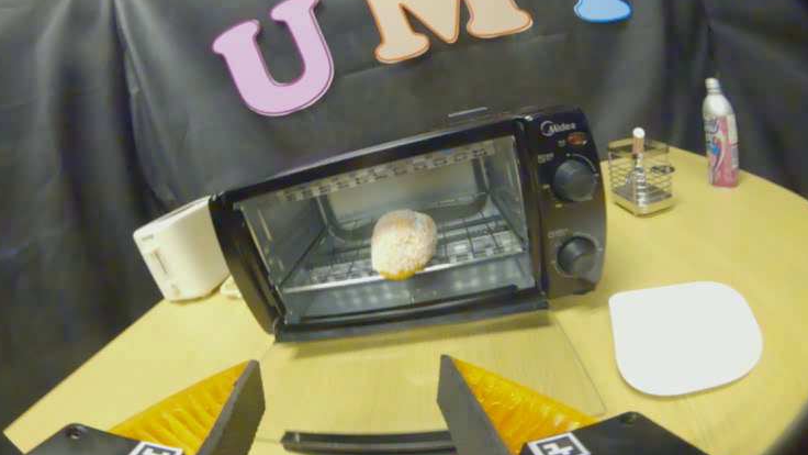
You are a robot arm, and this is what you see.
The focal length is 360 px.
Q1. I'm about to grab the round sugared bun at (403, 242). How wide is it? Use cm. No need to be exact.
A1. About 5 centimeters.

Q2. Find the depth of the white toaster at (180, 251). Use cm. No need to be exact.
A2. About 55 centimeters.

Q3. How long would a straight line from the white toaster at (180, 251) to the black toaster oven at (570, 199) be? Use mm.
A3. About 560 millimeters.

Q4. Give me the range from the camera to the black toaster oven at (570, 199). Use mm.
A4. About 239 millimeters.

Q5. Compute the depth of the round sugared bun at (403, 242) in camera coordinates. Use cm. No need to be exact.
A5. About 29 centimeters.

